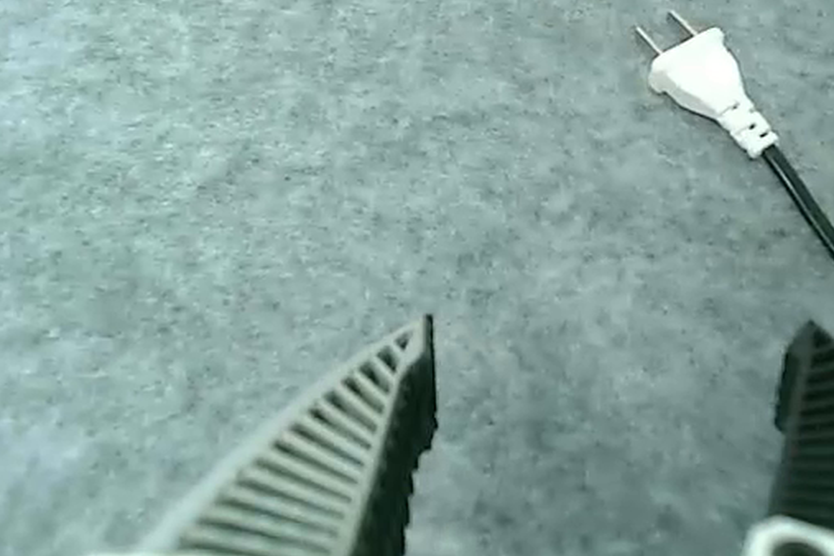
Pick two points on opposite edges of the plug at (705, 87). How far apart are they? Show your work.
Real span ≈ 1.7 cm
Edges: (676, 102), (739, 70)
Apparent span = sqrt((739 - 676)^2 + (102 - 70)^2) = 71 px
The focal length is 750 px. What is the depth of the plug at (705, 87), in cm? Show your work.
Depth = focal length * real span / apparent span = 750 * 1.7 / 71 = 18.0 cm
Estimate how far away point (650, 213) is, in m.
0.179
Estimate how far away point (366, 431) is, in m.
0.096
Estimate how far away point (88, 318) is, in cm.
16.1
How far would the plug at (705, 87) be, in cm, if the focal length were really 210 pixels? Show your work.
Depth = focal length * real span / apparent span = 210 * 1.7 / 71 = 5.0 cm
